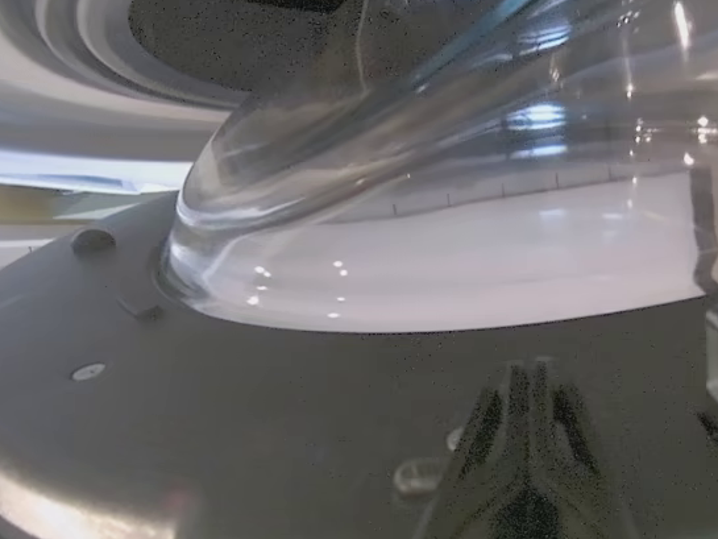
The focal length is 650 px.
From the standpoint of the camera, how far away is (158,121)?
0.338 m

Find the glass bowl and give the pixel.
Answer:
(551, 156)

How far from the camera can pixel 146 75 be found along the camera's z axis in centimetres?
29.3

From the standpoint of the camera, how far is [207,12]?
0.308 m

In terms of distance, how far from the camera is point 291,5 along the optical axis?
1.097ft

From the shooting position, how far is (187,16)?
0.301 m

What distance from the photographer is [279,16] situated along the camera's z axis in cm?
33.3
